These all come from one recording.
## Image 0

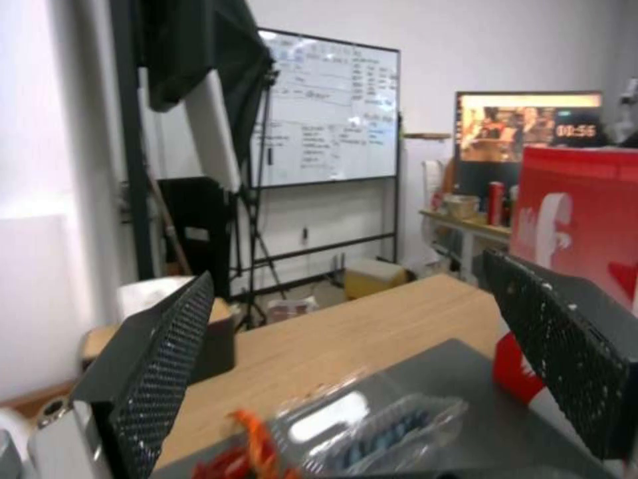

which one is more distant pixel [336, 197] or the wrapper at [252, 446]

Pixel [336, 197]

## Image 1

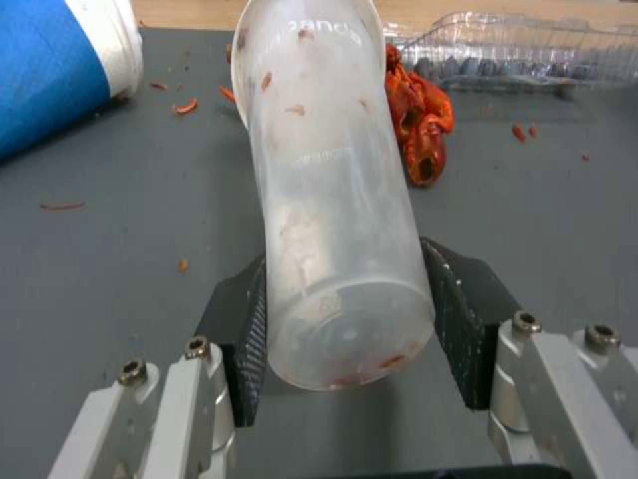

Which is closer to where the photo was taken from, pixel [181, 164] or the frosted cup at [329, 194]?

The frosted cup at [329, 194]

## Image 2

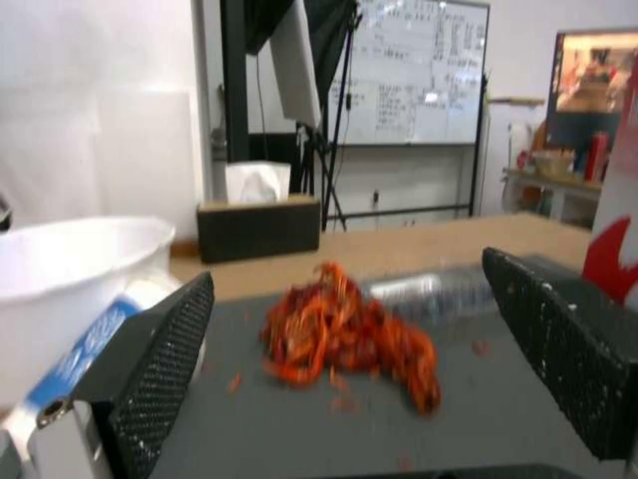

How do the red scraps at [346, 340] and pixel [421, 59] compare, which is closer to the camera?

The red scraps at [346, 340]

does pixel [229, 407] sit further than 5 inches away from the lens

Yep

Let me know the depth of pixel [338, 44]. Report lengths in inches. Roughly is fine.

52 inches

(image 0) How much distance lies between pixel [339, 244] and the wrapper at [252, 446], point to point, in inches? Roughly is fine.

112 inches

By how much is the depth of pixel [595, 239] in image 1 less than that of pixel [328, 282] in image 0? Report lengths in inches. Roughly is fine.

119 inches

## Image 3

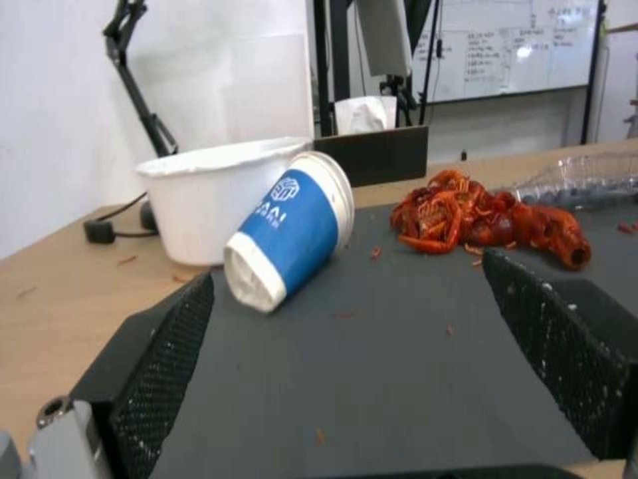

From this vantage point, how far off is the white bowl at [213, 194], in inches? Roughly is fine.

13 inches

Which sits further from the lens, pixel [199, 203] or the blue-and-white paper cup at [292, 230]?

Pixel [199, 203]

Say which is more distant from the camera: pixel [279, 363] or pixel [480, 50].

Pixel [480, 50]

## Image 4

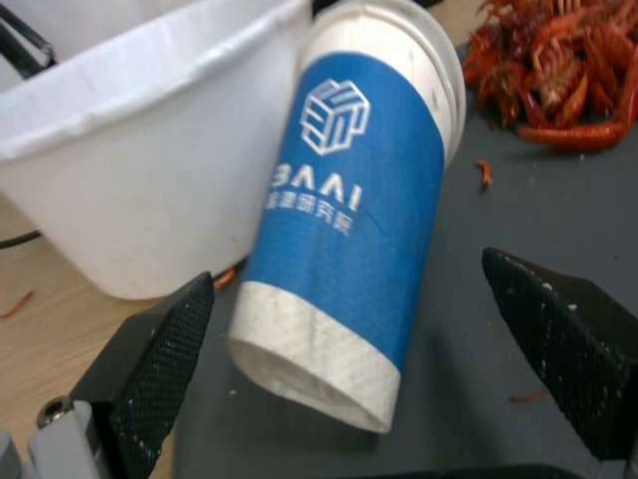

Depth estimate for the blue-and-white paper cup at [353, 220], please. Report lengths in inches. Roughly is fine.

4 inches

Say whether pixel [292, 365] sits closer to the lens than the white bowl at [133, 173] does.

Yep

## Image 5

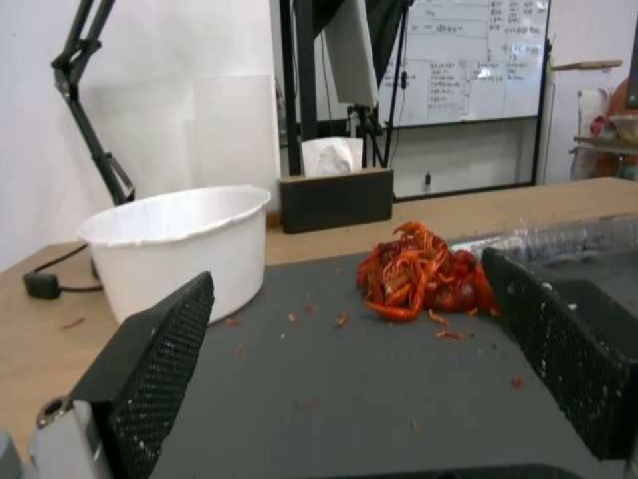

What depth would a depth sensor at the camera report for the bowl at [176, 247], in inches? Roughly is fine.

12 inches

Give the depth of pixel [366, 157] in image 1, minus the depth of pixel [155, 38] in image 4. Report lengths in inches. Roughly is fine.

-7 inches

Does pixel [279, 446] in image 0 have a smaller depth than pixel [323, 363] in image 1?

Nope

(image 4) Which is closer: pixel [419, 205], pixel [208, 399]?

Pixel [419, 205]

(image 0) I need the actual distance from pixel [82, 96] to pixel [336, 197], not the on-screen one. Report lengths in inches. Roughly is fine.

102 inches

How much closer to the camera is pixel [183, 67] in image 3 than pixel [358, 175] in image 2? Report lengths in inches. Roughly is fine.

88 inches

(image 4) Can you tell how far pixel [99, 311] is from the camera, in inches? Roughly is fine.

8 inches

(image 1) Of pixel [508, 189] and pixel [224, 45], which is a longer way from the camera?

Pixel [224, 45]

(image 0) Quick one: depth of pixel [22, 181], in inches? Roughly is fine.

19 inches

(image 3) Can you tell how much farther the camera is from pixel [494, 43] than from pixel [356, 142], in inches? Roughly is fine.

70 inches

